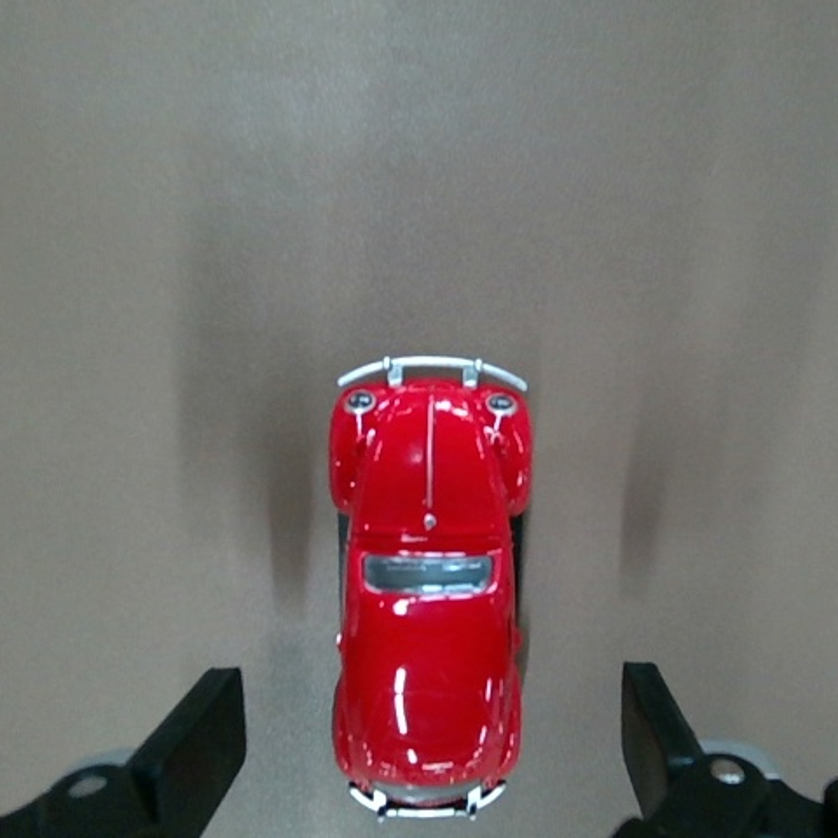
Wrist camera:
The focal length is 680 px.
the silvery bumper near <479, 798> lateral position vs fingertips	right 10 mm
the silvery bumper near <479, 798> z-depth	172 mm
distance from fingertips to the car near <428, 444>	61 mm
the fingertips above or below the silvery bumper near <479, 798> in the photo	above
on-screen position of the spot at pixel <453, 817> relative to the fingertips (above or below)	below
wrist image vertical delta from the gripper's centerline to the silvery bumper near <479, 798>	down 34 mm
